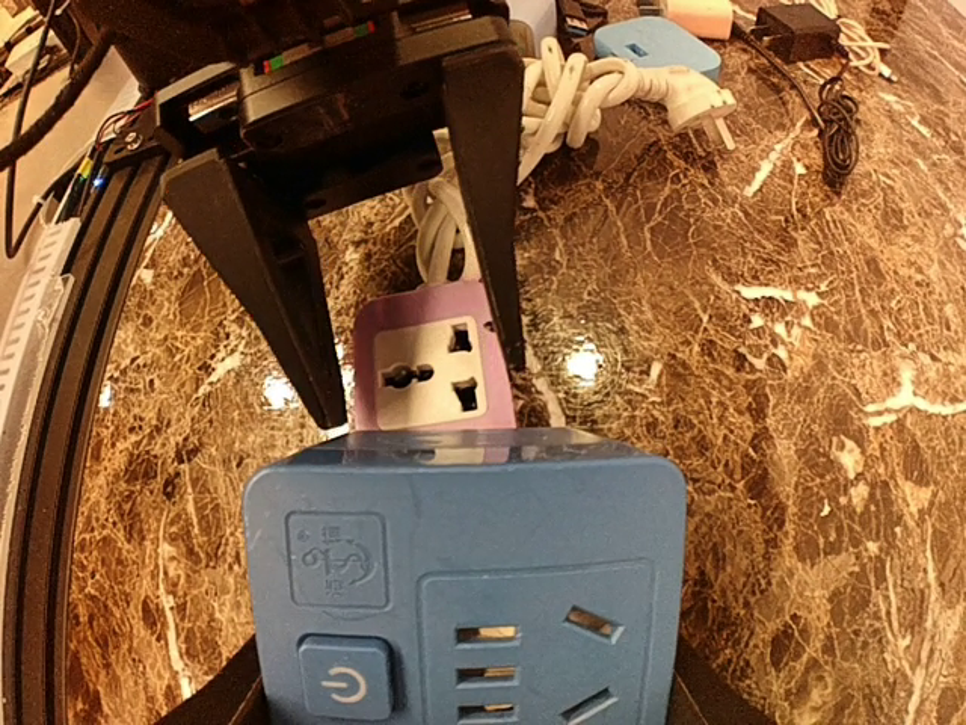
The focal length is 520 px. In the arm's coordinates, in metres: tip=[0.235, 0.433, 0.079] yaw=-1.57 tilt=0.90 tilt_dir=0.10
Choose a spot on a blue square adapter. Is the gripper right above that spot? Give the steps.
Blue square adapter: at (471, 577)
Spot straight below the gripper: (470, 626)
Error right in the picture ≈ 0.006 m
Error up in the picture ≈ 0.009 m
Picture right, in the arm's axes = (cos(yaw), sin(yaw)) = (cos(-1.57), sin(-1.57)) = (0.001, -1.000)
Picture up, in the arm's axes = (-sin(yaw), cos(yaw)) = (1.000, 0.001)
Move = error right × picture right + error up × picture up = 0.006 × (0.001, -1.000) + 0.009 × (1.000, 0.001) = (0.009, -0.006) m
Goal = tip + move = (0.235, 0.433) + (0.009, -0.006) = (0.244, 0.427) m
Distance to move = √(0.009² + (-0.006)²) = 0.011 m
Lined up (within 0.02 m)? 0.011 < 0.02, so yes
